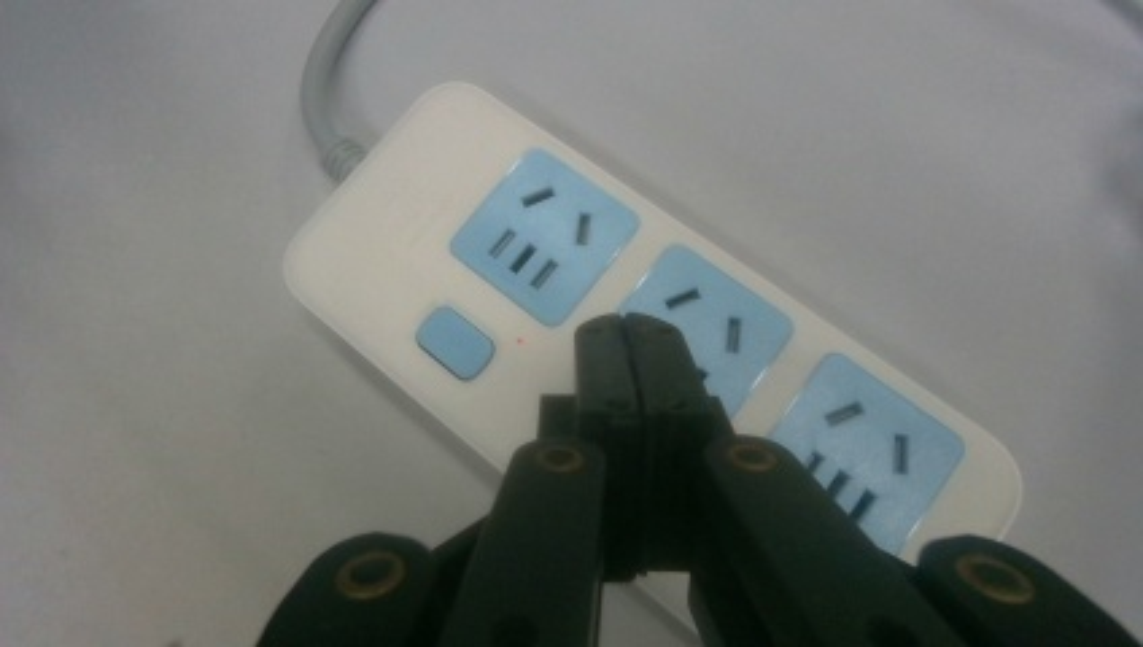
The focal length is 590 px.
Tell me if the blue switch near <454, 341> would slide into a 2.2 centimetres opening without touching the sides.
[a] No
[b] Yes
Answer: b
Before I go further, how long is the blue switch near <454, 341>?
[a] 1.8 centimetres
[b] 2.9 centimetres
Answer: a
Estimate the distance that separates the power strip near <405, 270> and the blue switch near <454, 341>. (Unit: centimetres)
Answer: 2.1 centimetres
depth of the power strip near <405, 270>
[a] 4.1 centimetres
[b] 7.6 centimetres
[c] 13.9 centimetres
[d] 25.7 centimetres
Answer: c
